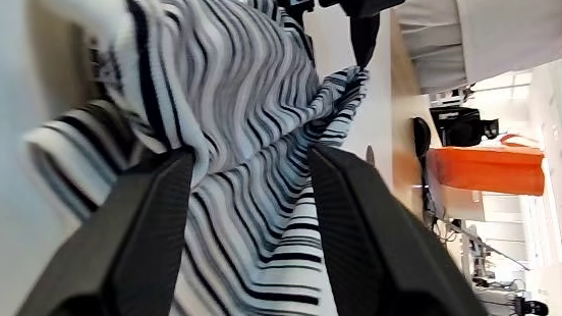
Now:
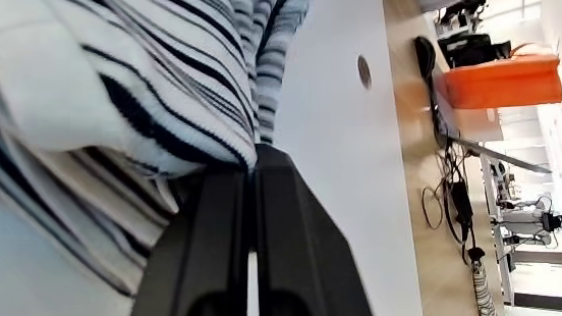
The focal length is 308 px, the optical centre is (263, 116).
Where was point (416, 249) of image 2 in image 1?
out of view
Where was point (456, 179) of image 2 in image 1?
hidden
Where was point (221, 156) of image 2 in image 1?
moved
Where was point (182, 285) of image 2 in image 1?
on the gripper
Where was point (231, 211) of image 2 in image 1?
on the gripper
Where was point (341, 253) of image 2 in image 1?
on the gripper
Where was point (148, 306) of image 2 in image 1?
on the gripper
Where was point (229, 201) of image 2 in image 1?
on the gripper
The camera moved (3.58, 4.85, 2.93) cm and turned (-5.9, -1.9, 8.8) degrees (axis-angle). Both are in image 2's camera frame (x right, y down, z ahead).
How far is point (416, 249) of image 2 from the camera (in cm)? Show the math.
Same point in image 1: out of view, so can't triangulate
Estimated depth ≈ 42.3 cm
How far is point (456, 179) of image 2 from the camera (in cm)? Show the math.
Same point in image 1: hidden, so can't triangulate
Estimated depth ≈ 68.1 cm
